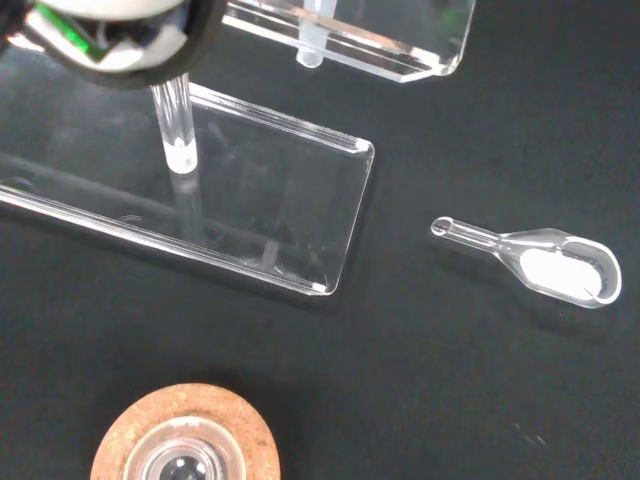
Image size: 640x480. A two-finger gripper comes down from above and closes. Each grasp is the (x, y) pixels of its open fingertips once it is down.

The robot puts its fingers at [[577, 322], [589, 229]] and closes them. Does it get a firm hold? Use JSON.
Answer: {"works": true}

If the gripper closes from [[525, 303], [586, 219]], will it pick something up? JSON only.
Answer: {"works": true}

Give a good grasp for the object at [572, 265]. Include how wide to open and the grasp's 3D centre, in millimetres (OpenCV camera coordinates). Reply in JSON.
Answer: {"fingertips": [[545, 316], [558, 213]], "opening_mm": 63, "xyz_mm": [127, 12, 340]}

